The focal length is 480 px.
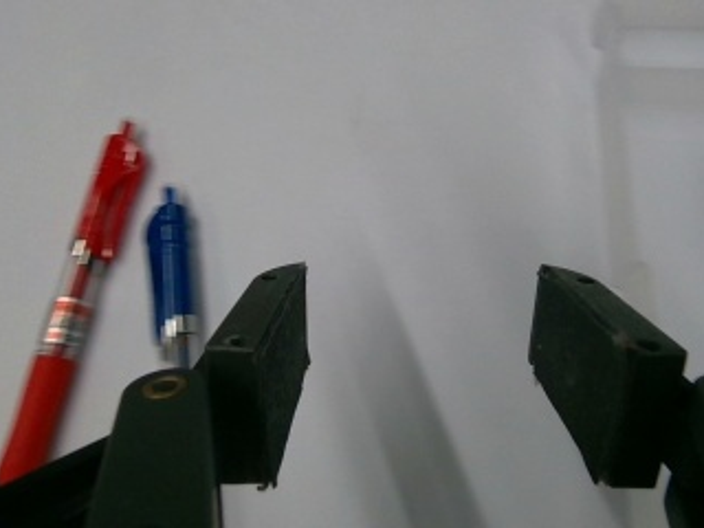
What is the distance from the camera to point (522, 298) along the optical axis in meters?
0.155

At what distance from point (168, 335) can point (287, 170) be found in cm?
7.4

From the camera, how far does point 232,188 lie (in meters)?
0.185

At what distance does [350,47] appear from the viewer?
20.4 centimetres

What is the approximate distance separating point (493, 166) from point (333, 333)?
0.278ft

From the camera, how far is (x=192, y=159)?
19.2 cm

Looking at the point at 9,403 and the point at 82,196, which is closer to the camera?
the point at 9,403

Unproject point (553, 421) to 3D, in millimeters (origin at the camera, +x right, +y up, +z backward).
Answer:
(60, -47, -140)

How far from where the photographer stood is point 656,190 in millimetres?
163

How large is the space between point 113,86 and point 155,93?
0.068 ft

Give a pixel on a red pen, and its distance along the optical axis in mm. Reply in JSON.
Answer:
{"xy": [73, 320], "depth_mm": 163}

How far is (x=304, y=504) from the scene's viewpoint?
0.140 meters

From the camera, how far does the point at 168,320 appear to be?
158 millimetres

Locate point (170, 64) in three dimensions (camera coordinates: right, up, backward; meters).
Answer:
(-0.080, 0.088, -0.213)

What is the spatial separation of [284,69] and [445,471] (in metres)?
0.168

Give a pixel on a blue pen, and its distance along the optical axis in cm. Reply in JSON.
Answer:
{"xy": [172, 273], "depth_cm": 16.3}

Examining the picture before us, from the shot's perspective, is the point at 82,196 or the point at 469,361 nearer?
the point at 469,361

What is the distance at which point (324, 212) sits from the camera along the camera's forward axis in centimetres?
17.6

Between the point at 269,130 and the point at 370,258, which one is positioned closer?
the point at 370,258
